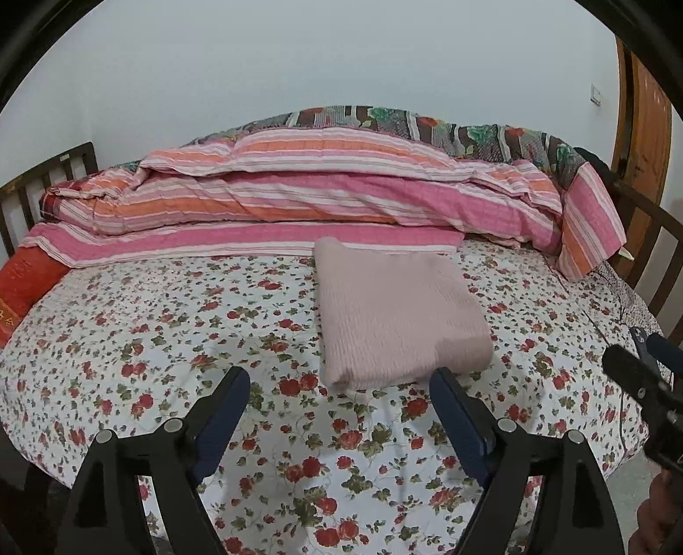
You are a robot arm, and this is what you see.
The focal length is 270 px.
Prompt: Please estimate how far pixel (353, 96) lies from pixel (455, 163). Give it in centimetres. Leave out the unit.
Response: 33.4

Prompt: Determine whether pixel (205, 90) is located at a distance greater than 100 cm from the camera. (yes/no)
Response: no

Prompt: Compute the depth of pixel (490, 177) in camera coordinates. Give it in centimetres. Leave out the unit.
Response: 53.8

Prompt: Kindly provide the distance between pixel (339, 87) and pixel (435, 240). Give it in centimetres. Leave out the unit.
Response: 50.0

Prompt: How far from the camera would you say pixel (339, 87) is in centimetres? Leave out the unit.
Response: 61.7

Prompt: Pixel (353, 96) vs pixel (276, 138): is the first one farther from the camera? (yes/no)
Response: yes

